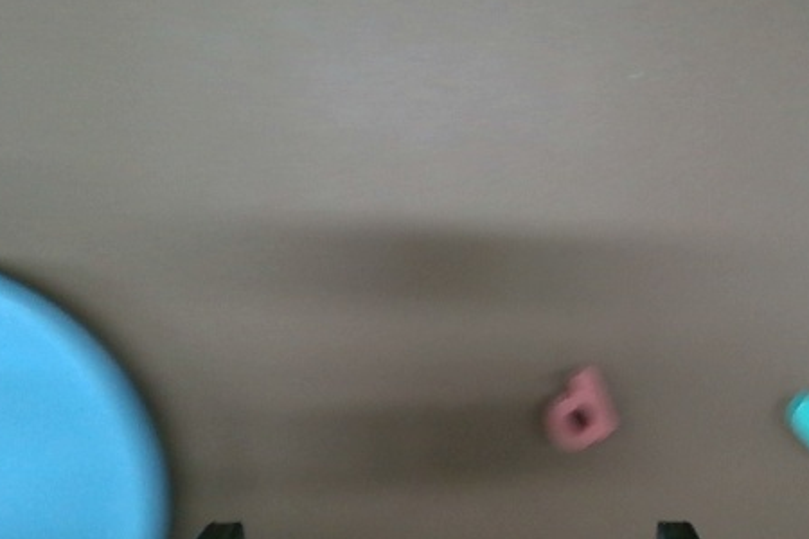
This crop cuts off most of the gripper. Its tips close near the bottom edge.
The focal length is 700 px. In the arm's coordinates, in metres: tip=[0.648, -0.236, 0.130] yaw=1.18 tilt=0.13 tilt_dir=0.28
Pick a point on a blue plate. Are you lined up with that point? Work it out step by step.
Blue plate: pixel (42, 473)
Where the gripper would land: (445, 354)
Offset right in the image ≈ -0.170 m
Offset up in the image ≈ -0.042 m
Image right, in the arm's axes = (cos(yaw), sin(yaw)) = (cos(1.18), sin(1.18)) = (0.381, 0.925)
Image up, in the arm's axes = (-sin(yaw), cos(yaw)) = (-0.925, 0.381)
Move = offset right × image right + offset up × image up = -0.170 × (0.381, 0.925) + (-0.042) × (-0.925, 0.381) = (-0.026, -0.173) m
Goal = tip + move = (0.648, -0.236) + (-0.026, -0.173) = (0.622, -0.409) m
Distance to move = √((-0.026)² + (-0.173)²) = 0.175 m
Lined up (within 0.02 m)? 0.175 ≥ 0.02, so no
